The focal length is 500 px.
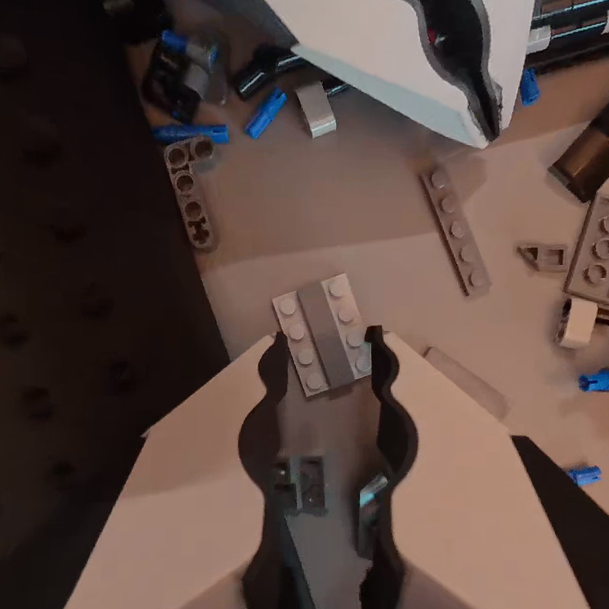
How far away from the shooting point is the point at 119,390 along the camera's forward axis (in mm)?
137

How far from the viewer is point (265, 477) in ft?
0.47

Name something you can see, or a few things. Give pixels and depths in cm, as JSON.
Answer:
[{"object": "small grey plate", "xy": [318, 334], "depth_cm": 15.4}, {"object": "long studded strip", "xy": [456, 231], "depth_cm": 15.6}, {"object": "L-shaped beam", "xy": [193, 189], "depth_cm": 15.7}, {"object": "worktop", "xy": [347, 241], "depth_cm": 16.1}]

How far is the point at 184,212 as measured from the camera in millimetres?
157

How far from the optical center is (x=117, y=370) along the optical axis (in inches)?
5.42

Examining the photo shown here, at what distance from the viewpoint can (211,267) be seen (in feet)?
0.53

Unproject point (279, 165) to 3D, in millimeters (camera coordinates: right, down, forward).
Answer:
(-7, -41, 164)

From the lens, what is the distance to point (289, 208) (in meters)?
0.16

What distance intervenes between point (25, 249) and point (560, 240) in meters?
0.16

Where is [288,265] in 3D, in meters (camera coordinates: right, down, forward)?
(-0.004, -0.010, 0.160)

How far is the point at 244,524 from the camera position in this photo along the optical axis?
0.07 m

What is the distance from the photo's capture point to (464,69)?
0.444ft
